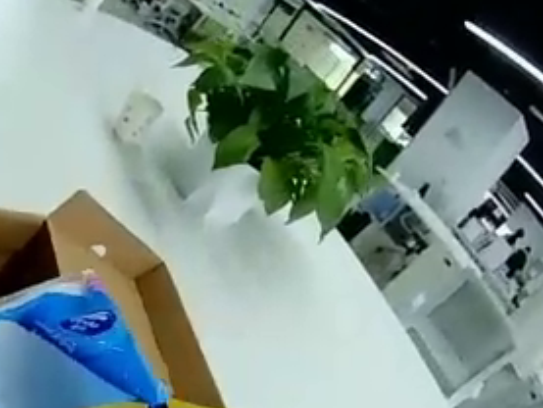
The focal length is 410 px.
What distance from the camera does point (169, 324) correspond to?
15.65 inches

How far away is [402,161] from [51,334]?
18.552ft

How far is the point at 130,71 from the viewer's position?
1.048 metres

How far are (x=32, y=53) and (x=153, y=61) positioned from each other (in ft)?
1.921

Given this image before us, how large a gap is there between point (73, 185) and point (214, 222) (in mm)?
264

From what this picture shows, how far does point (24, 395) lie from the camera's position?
3.98 inches

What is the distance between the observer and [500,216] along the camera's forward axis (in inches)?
248.47

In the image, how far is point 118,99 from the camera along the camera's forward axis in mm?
842

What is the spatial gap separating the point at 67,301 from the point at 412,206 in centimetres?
359.3

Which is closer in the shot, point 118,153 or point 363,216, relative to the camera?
point 118,153

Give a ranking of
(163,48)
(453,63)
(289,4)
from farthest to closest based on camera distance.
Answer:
(289,4), (453,63), (163,48)

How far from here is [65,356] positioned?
0.388 feet

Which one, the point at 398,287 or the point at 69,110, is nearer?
the point at 69,110

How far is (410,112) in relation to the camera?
5997mm

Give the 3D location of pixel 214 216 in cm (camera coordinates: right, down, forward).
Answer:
(-9.7, 2.2, 70.2)

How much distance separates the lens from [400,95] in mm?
6083

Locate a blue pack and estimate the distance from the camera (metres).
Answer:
(24,381), 0.104 metres

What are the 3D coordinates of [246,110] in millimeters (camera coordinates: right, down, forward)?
(-35, -137, 604)
